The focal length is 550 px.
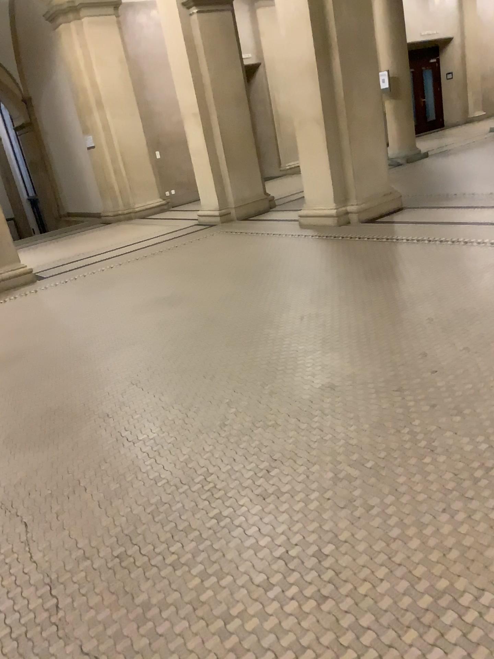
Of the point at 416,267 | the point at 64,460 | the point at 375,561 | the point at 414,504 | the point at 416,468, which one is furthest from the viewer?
the point at 416,267

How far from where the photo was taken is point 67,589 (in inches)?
74.3

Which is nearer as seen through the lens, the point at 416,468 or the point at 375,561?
the point at 375,561

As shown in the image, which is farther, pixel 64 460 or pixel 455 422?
pixel 64 460

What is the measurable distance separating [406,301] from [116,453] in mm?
2279

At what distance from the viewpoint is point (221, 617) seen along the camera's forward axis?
1646 mm

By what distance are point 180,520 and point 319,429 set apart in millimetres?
765

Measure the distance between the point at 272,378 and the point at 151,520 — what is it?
120 centimetres

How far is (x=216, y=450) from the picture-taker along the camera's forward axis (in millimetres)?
2521

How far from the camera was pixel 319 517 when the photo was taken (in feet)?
6.45

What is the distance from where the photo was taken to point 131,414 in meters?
3.04

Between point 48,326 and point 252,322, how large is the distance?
6.60 feet

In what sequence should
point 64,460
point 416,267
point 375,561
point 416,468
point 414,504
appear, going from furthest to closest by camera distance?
point 416,267
point 64,460
point 416,468
point 414,504
point 375,561

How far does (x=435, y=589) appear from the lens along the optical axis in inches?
62.5

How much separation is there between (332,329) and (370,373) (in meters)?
0.74

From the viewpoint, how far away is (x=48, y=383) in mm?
3717

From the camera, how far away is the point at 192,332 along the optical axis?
13.5 feet

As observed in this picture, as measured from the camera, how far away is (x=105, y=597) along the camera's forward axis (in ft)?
5.95

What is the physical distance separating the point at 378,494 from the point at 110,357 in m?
2.44

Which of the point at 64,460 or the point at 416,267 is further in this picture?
the point at 416,267

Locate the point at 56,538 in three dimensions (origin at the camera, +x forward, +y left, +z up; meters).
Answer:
(2.15, 0.75, -0.85)

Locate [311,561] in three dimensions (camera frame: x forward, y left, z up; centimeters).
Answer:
(178, -21, -78)

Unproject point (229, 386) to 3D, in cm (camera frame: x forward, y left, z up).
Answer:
(313, 10, -37)
